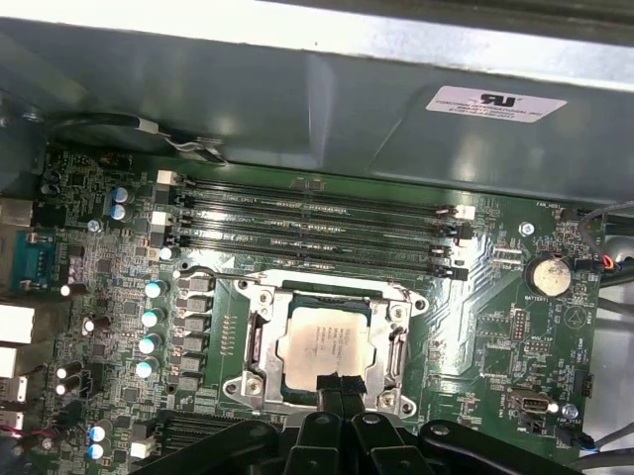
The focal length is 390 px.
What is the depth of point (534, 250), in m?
0.211
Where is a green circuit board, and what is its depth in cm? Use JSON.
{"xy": [489, 336], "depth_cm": 21.1}
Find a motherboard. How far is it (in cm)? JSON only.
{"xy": [216, 286], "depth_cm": 21.0}
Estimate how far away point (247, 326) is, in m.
0.206
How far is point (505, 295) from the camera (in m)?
0.211
